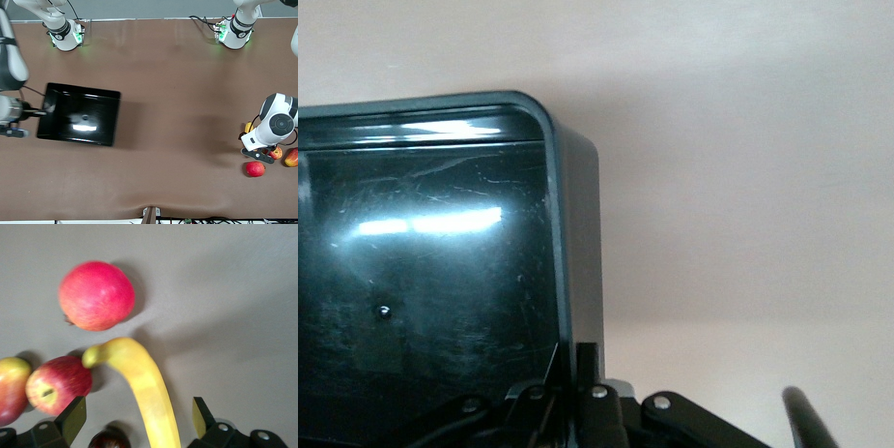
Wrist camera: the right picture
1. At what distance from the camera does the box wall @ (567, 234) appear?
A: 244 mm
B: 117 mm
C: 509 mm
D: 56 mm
B: 117 mm
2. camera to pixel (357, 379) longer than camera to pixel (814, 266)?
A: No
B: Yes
A: No
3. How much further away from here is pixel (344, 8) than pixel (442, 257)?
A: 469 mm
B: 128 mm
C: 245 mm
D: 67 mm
B: 128 mm
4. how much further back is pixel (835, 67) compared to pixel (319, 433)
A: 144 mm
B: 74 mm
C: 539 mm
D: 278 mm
B: 74 mm
